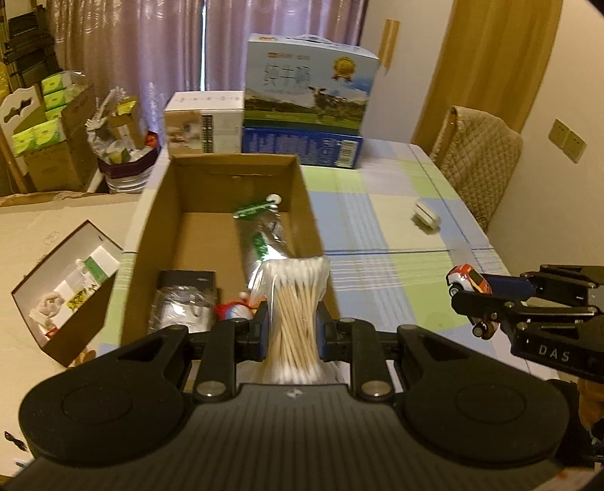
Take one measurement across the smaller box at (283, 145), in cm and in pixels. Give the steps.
Physical size: about 28.4 cm
Edges: (242, 141), (360, 153)
Size in pixels = sqrt((360 - 242)^2 + (153 - 141)^2) = 119 px
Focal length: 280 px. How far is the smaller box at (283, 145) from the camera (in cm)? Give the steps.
Depth = focal length * physical size / size in pixels = 280 * 28.4 / 119 = 66.8 cm
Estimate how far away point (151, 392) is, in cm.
5.3
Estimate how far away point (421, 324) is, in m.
0.41
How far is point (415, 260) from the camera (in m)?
0.51
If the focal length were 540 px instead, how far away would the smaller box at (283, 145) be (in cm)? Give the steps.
Depth = focal length * physical size / size in pixels = 540 * 28.4 / 119 = 128.9 cm
